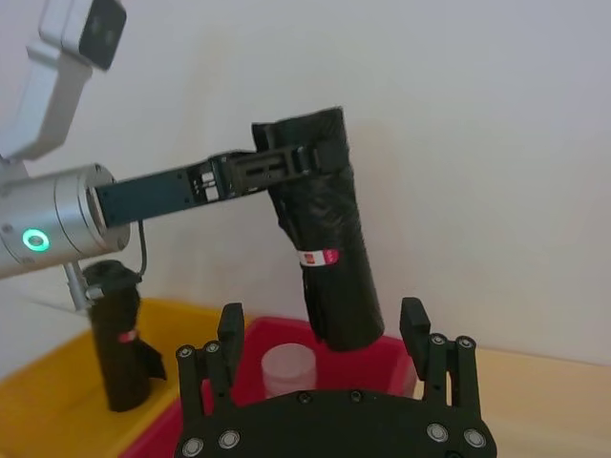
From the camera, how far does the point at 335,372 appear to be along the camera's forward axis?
40.8 cm

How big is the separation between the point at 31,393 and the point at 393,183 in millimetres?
403

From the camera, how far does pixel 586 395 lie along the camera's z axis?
0.321 metres

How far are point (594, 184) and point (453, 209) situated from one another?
103 millimetres

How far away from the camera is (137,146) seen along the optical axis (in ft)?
1.487

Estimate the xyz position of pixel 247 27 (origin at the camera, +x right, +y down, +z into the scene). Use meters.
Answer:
(-0.057, -0.193, 0.356)

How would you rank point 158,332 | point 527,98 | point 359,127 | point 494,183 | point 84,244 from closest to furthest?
point 84,244 → point 527,98 → point 494,183 → point 359,127 → point 158,332

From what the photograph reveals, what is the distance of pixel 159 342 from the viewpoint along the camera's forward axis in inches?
19.18

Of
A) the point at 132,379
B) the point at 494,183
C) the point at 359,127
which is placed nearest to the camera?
the point at 494,183

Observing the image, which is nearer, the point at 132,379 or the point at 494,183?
the point at 494,183

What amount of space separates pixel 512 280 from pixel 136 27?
18.10 inches

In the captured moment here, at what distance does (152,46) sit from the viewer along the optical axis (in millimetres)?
404

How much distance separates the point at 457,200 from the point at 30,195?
0.311 metres

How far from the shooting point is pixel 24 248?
0.202 metres

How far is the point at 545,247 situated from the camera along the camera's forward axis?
31.3cm

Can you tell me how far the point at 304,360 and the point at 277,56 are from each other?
285 mm

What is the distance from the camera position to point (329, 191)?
225mm

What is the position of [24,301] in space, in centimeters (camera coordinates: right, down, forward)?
(-45.5, 11.8, 59.8)

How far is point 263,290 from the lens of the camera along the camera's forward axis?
443mm

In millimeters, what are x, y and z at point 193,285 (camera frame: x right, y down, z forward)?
(-147, 74, 484)

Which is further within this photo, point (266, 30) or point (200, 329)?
point (200, 329)

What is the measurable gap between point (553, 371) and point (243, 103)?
383 millimetres

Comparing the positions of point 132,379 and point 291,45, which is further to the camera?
point 132,379
